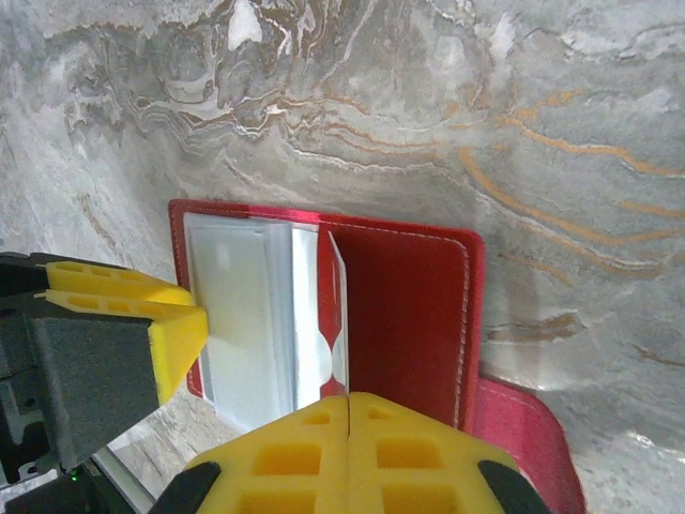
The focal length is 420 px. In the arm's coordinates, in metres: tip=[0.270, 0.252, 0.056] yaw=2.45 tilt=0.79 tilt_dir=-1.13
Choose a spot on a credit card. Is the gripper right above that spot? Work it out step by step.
Credit card: at (340, 311)
Spot straight below the gripper: (436, 365)
Offset right in the picture ≈ -0.030 m
Offset up in the picture ≈ 0.013 m
Picture right, in the arm's axes = (cos(yaw), sin(yaw)) = (cos(2.45), sin(2.45)) = (-0.770, 0.638)
Picture up, in the arm's axes = (-sin(yaw), cos(yaw)) = (-0.638, -0.770)
Move = offset right * picture right + offset up * picture up = -0.030 * (-0.770, 0.638) + 0.013 * (-0.638, -0.770) = (0.015, -0.029) m
New position = tip + move = (0.270, 0.252) + (0.015, -0.029) = (0.285, 0.223) m
Length of the move = sqrt(0.015^2 + (-0.029)^2) = 0.033 m
Lined up (within 0.02 m)? 0.033 >= 0.02, so no
